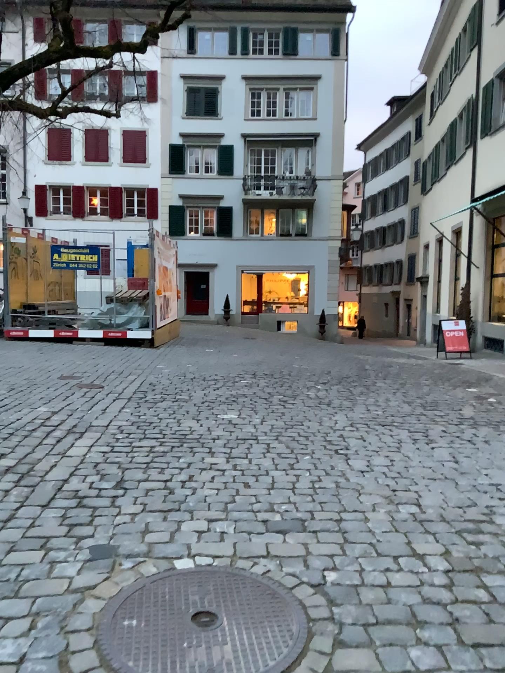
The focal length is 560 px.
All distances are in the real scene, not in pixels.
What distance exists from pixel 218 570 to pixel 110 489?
1.19m

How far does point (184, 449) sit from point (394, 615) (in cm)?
238

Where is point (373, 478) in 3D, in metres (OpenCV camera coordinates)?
(0.81, 0.99, 3.69)

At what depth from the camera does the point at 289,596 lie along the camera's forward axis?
7.23 feet

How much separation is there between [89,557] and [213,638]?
0.82 meters

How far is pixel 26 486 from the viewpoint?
3.37m

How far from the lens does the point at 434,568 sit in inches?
98.0

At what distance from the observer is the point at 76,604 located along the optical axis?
213cm

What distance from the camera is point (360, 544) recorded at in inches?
106

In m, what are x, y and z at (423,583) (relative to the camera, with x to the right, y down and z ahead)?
(0.72, 1.07, 2.35)

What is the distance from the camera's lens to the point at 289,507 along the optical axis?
3.14 metres

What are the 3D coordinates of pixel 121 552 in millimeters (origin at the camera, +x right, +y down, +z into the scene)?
(-597, 1021, 2553)

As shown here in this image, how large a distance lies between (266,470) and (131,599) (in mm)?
1735

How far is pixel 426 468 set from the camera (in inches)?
155

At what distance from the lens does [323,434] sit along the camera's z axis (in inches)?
190

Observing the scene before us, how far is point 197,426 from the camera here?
195 inches
